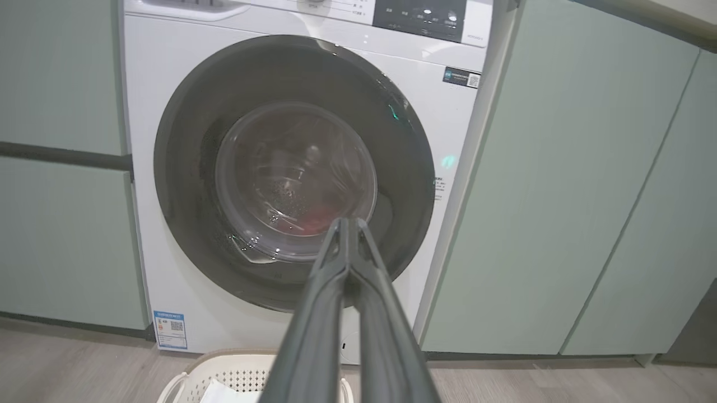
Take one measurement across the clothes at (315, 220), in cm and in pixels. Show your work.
True size ≈ 8.5 cm
Opposite edges: (303, 235), (328, 206)
Apparent size = √((328 − 303)² + (235 − 206)²) = 38 px
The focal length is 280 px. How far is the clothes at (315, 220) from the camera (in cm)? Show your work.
Depth = focal length × true size ÷ apparent size = 280 × 8.5 ÷ 38 = 62.6 cm
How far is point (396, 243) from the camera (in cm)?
53.3
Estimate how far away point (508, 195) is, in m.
0.564
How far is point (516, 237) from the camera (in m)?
0.600
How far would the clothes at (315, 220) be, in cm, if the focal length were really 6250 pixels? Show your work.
Depth = focal length × true size ÷ apparent size = 6250 × 8.5 ÷ 38 = 1398.0 cm
